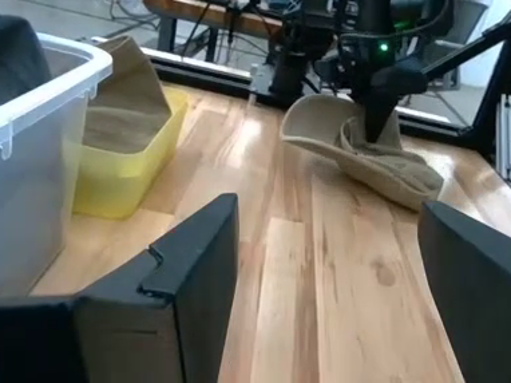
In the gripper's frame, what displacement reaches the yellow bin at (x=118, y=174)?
Left 176 millimeters; down 97 millimeters; forward 249 millimeters.
